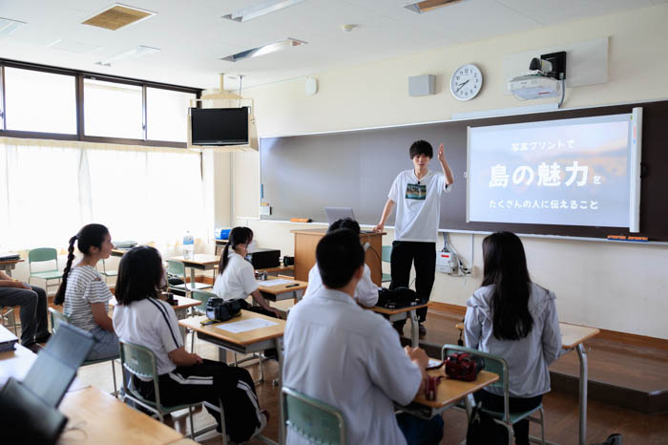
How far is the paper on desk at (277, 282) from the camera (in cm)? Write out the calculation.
Edge pixels: (257, 283), (296, 282)
True size ≈ 32.4 cm
Size in pixels = √((296 - 257)² + (283 - 282)²) = 39 px
Focal length ≈ 520 px
Depth = focal length · true size / size in pixels = 520 · 32.4 / 39 = 432.0 cm
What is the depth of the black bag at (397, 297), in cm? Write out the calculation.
Edge pixels: (375, 305), (424, 303)
True size ≈ 33.9 cm
Size in pixels = √((424 - 375)² + (305 - 303)²) = 49 px
Depth = focal length · true size / size in pixels = 520 · 33.9 / 49 = 359.8 cm
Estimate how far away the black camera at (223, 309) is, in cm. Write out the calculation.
Edge pixels: (205, 309), (241, 309)
True size ≈ 21.7 cm
Size in pixels = 241 - 205 = 36 px
Depth = focal length · true size / size in pixels = 520 · 21.7 / 36 = 313.4 cm
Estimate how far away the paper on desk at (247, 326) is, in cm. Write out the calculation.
Edge pixels: (216, 327), (277, 324)
True size ≈ 35.6 cm
Size in pixels = √((277 - 216)² + (327 - 324)²) = 61 px
Depth = focal length · true size / size in pixels = 520 · 35.6 / 61 = 303.5 cm
